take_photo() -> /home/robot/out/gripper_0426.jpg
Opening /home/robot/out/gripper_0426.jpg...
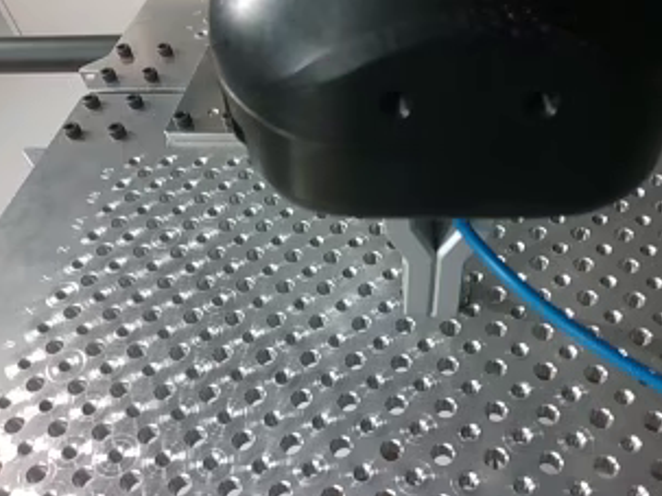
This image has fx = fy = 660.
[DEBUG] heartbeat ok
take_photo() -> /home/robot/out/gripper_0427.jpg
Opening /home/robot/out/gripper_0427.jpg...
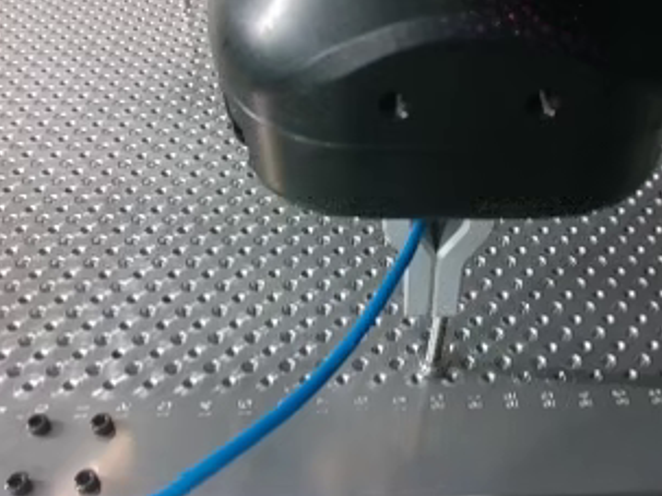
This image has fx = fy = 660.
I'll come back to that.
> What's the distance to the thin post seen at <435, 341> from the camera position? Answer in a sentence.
The distance between the lens and the thin post seen at <435, 341> is 34.6 centimetres.
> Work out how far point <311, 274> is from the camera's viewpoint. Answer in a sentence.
From where the picture was taken, point <311, 274> is about 41.4 centimetres away.
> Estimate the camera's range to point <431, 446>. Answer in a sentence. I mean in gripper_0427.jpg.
Point <431, 446> has a depth from the camera of 32.5 centimetres.
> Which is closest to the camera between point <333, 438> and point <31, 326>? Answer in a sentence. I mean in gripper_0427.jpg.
Of the two, point <333, 438> and point <31, 326>, the one nearest the camera is point <333, 438>.
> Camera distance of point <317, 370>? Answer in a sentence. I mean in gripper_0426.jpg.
Point <317, 370> has a depth from the camera of 28.6 centimetres.
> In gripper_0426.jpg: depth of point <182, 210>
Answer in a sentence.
Point <182, 210> lies at roughly 37.1 centimetres from the camera.
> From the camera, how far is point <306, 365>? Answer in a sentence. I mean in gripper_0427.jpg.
As far as I can tell, point <306, 365> is 36.1 centimetres from the camera.
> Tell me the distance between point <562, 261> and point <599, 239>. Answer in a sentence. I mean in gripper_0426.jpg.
The Euclidean distance from point <562, 261> to point <599, 239> measures 2.3 centimetres.
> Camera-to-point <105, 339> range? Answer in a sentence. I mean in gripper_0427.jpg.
From the lens, point <105, 339> is about 37.9 centimetres away.
